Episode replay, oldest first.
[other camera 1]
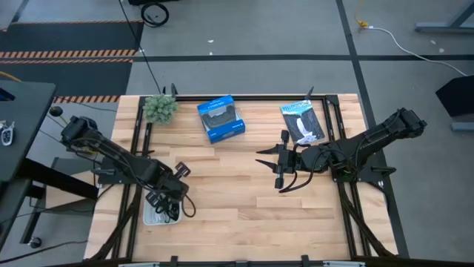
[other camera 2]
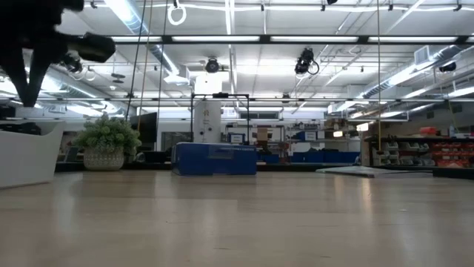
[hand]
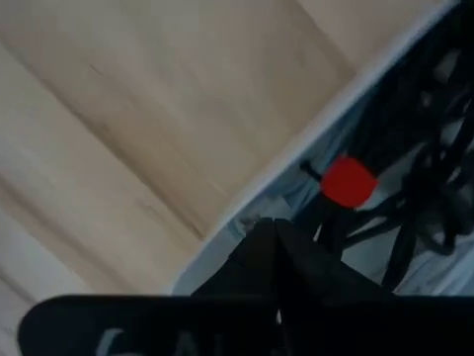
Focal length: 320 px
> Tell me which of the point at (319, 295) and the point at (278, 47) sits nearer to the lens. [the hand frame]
point at (319, 295)
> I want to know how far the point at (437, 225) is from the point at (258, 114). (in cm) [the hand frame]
11.7
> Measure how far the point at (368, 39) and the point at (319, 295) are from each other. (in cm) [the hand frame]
15.2
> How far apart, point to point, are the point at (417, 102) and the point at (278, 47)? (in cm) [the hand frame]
7.7
